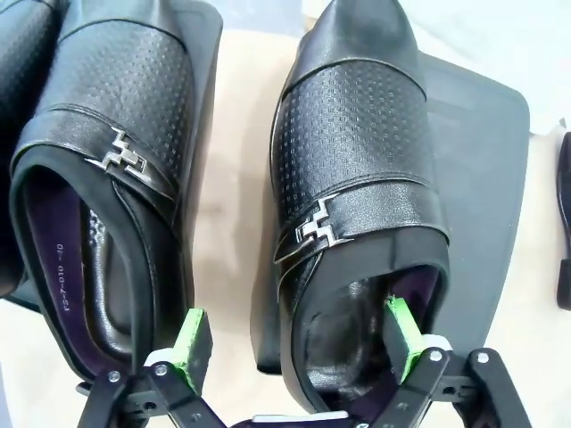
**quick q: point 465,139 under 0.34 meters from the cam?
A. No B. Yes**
B

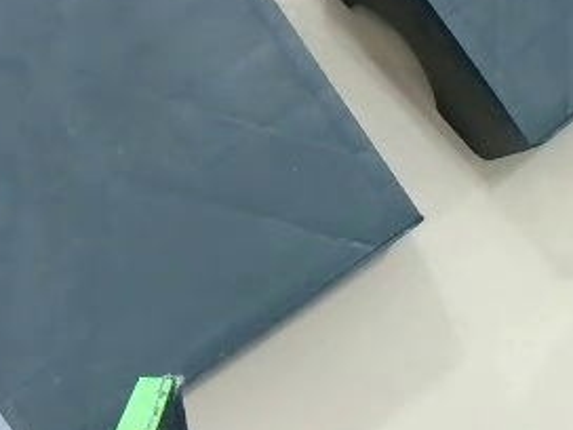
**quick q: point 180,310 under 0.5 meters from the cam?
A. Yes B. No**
A

